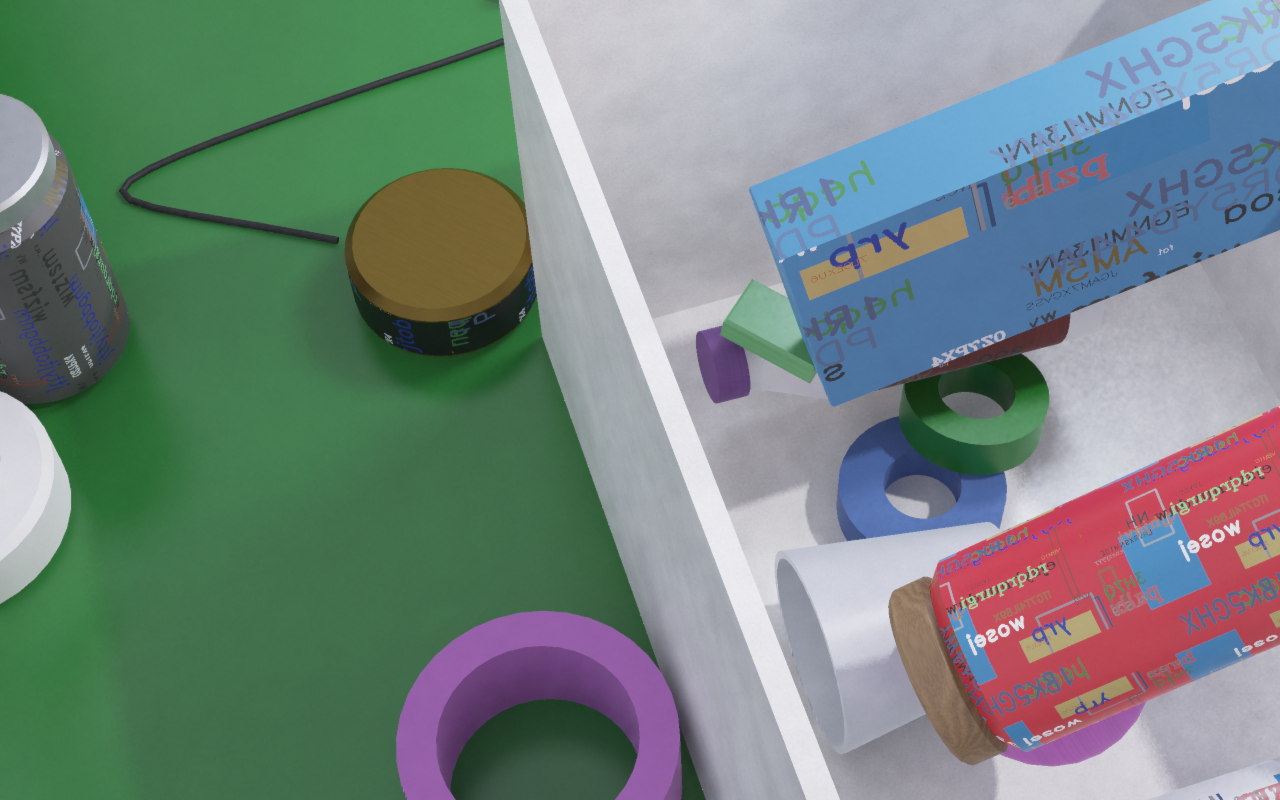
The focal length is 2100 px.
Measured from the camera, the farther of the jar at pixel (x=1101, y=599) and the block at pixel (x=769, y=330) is the block.
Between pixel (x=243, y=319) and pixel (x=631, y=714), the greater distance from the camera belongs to pixel (x=243, y=319).
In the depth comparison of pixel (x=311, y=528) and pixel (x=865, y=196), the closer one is pixel (x=865, y=196).
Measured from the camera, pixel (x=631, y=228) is 34.6 inches away.
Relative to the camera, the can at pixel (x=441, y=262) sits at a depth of 36.2 inches.
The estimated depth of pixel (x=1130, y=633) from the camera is 25.2 inches.
